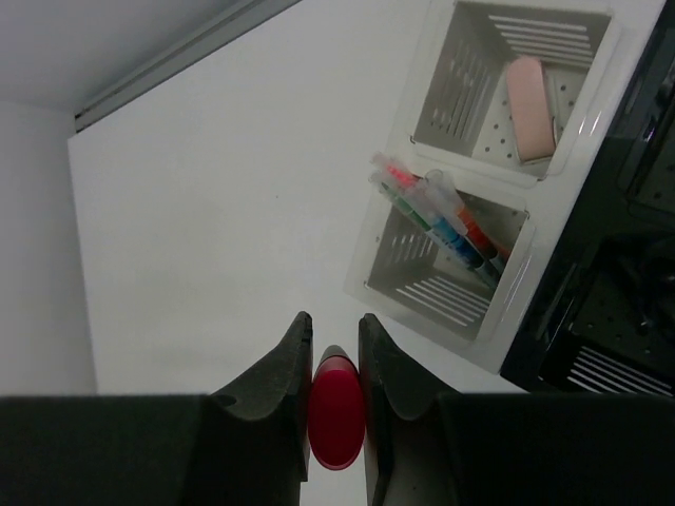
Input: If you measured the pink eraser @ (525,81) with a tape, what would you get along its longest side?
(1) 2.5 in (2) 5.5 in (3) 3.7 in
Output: 1
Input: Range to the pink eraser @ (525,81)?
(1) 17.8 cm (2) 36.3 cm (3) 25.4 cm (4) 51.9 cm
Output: 3
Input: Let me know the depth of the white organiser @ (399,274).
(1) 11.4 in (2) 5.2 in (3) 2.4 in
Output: 1
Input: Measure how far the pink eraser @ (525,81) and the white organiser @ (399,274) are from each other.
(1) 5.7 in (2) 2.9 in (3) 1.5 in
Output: 1
